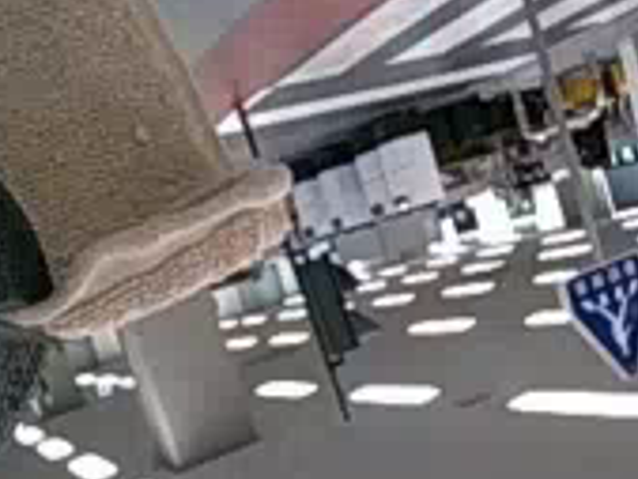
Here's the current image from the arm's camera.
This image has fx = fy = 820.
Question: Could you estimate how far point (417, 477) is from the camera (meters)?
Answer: It's roughly 4.964 m from the lens.

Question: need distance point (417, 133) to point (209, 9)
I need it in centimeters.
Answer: approx 530.9 cm

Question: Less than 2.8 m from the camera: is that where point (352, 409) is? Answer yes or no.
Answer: No

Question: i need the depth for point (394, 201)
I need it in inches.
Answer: 354.6 in from the camera.

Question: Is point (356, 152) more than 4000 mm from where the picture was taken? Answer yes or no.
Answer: Yes

